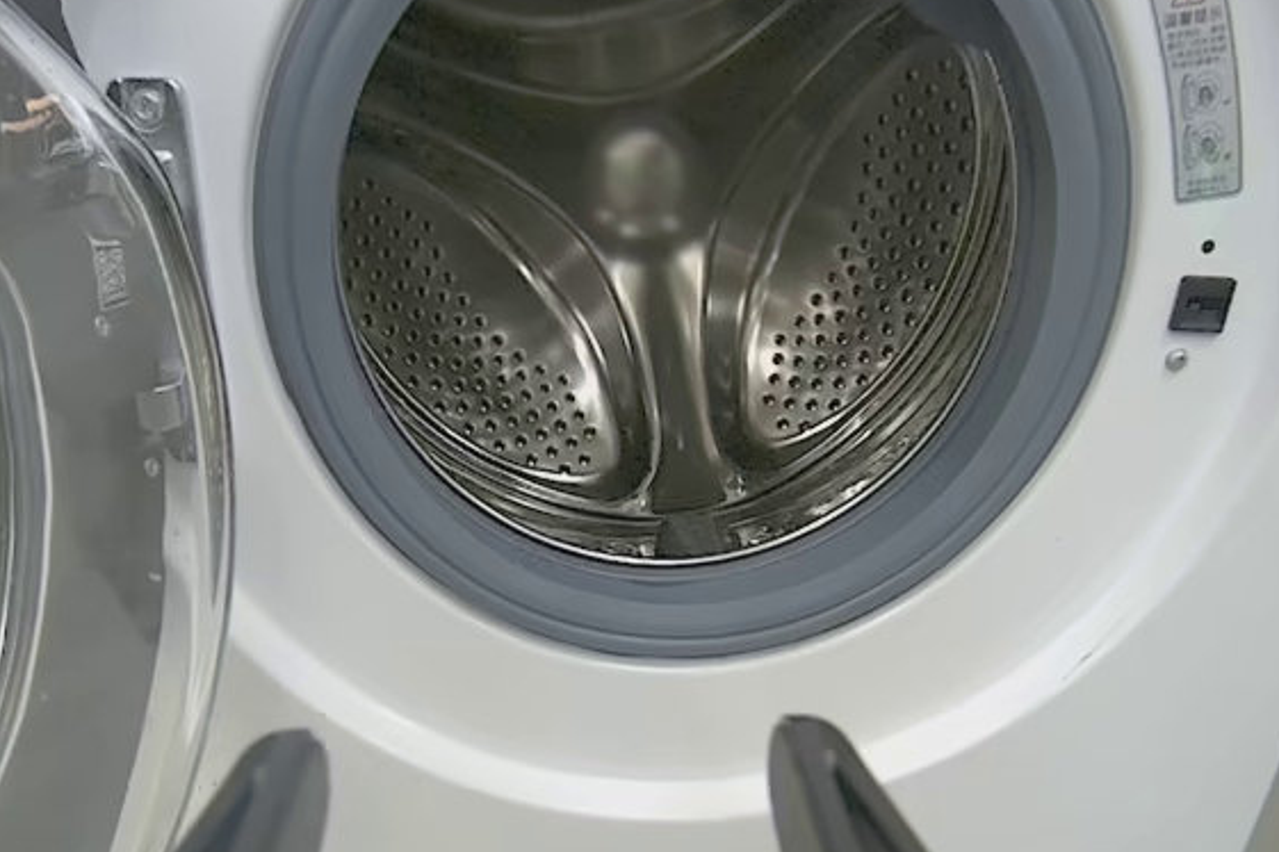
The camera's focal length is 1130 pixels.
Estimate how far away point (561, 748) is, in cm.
51.4
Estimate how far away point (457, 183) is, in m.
0.707
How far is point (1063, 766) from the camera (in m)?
0.504
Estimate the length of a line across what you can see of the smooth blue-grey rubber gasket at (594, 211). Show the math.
True span ≈ 31.8 cm
Edge pixels: (254, 211), (1129, 211)
Apparent span = 1129 - 254 = 875 px
